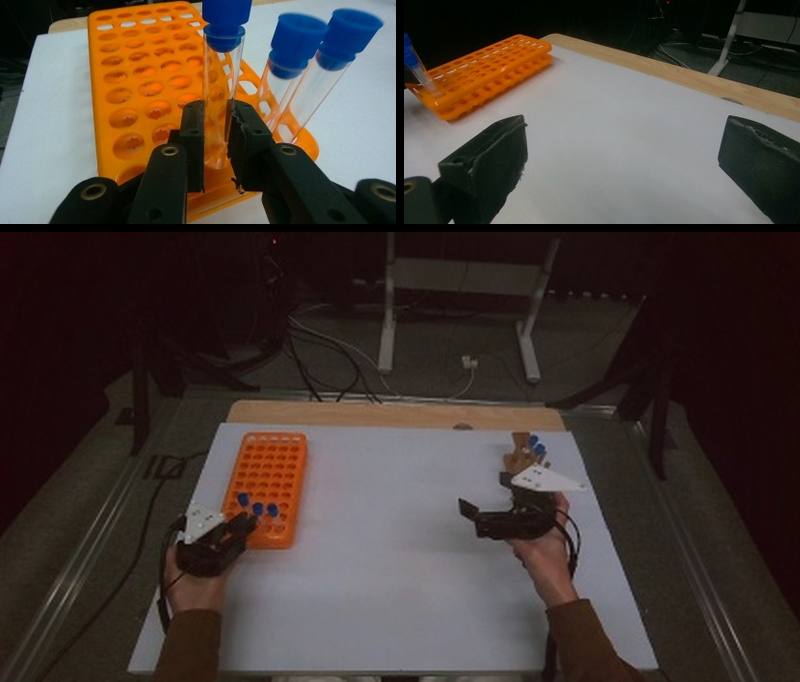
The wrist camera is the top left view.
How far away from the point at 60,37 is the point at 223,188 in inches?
12.70

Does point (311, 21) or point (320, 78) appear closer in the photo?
point (311, 21)

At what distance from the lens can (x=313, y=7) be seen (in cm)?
39.0

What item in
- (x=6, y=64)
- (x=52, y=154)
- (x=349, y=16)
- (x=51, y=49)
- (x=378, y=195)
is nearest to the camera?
(x=378, y=195)

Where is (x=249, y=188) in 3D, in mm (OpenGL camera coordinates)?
(20, -29, -81)

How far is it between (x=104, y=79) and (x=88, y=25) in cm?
10.0

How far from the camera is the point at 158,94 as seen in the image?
0.15 meters

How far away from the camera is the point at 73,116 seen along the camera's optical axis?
0.20m

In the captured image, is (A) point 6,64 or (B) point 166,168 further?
(A) point 6,64

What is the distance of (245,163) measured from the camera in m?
0.08

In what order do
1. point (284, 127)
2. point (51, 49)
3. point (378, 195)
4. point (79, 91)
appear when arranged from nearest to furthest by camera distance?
1. point (378, 195)
2. point (284, 127)
3. point (79, 91)
4. point (51, 49)

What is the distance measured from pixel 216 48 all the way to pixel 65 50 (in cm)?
28.2

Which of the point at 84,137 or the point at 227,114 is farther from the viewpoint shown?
the point at 84,137

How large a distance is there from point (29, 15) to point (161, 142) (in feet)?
4.37

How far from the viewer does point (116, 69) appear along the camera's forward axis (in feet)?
0.56

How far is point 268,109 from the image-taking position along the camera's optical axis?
0.09 m

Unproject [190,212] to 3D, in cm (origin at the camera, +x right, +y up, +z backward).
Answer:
(-0.3, -4.4, -9.1)

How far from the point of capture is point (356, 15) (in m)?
0.08

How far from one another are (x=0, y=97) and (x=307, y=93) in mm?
1467

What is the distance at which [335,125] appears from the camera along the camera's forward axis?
0.648ft

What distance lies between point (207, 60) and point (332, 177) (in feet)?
0.50

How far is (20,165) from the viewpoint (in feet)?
0.54

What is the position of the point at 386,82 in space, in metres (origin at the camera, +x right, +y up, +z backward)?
(0.220, 0.035, -0.244)
